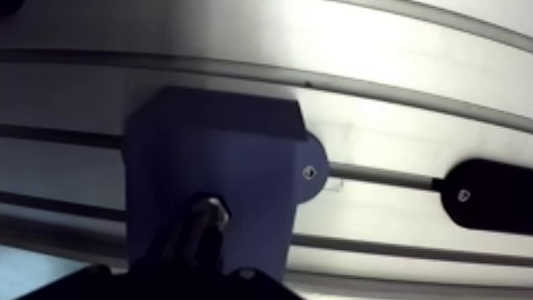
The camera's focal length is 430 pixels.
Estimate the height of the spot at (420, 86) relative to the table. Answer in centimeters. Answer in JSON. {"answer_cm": 0.0}
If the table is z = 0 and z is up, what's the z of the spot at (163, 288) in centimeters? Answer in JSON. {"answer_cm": 13.5}
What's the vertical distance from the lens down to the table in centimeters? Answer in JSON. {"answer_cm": 23.0}
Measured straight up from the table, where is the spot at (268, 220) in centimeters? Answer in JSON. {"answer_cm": 7.0}
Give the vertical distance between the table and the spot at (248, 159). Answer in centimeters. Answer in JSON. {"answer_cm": 6.9}
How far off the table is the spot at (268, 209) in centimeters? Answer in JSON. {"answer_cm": 7.0}
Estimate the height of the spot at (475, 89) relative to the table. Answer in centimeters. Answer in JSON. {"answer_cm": 0.0}
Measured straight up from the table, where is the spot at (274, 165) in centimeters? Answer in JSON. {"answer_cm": 6.9}
